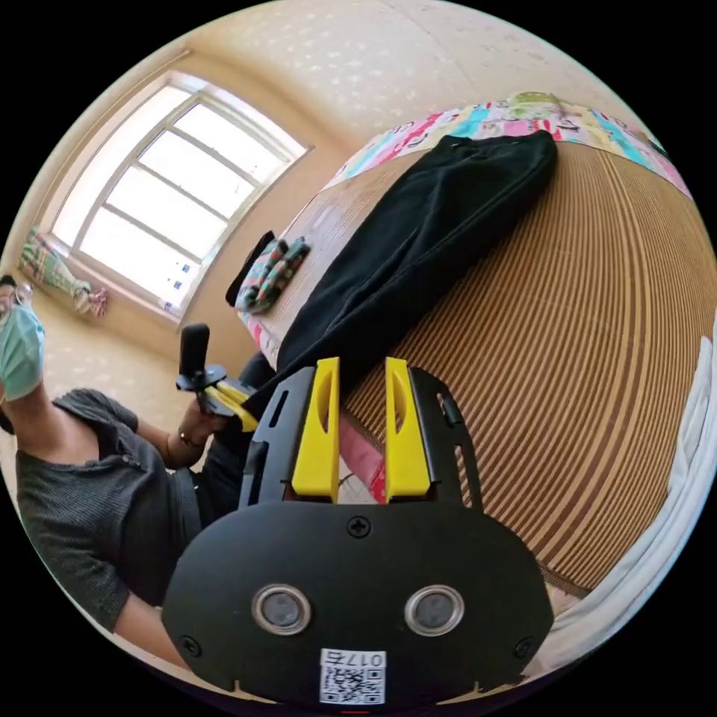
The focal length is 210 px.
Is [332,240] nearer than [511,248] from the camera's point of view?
No

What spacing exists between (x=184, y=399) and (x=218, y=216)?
1513mm

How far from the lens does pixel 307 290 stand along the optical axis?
0.516 m

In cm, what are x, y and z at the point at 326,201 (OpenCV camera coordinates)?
(-15.4, -82.0, 84.7)

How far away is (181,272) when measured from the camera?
4.144 feet

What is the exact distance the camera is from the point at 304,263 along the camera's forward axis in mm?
624

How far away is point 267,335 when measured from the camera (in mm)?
566

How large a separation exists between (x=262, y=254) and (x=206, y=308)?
1063mm

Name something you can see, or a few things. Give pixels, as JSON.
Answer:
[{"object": "striped mat", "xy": [582, 358]}]

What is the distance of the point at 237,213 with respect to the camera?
1.347 meters

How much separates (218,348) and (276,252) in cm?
137.5

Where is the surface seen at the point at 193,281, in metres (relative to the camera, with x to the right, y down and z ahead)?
(-1.382, -0.709, 1.352)

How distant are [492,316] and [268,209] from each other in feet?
6.250

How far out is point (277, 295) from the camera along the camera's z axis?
0.641 meters

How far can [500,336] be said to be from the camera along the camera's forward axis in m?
0.196

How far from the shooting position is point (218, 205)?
1.237 m

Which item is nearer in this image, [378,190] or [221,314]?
[378,190]

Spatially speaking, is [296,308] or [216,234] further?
[216,234]
